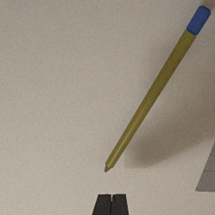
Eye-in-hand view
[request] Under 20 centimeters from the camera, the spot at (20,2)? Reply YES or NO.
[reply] YES
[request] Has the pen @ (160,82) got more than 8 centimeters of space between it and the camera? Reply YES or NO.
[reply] YES
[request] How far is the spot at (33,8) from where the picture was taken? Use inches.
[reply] 4 inches
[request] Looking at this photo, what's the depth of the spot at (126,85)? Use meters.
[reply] 0.12 meters
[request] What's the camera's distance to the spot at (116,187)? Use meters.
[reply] 0.16 meters
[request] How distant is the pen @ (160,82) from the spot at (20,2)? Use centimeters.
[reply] 8 centimeters
